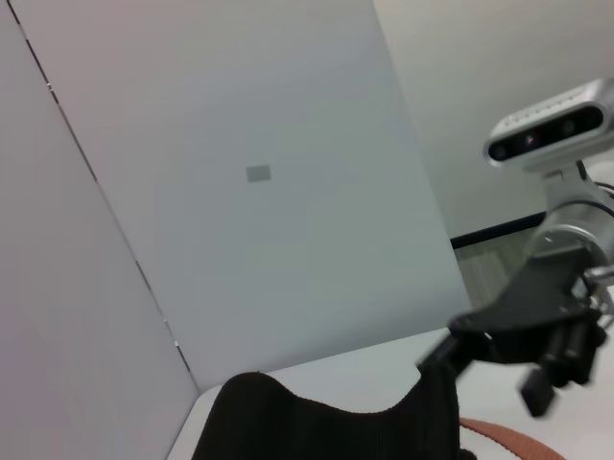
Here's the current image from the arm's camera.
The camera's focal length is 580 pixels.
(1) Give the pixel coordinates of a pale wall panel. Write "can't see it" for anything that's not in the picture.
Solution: column 239, row 191
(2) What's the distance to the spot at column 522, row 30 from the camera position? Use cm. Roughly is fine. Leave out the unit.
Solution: 193
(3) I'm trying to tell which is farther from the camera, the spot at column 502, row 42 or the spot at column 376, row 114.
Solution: spot at column 502, row 42
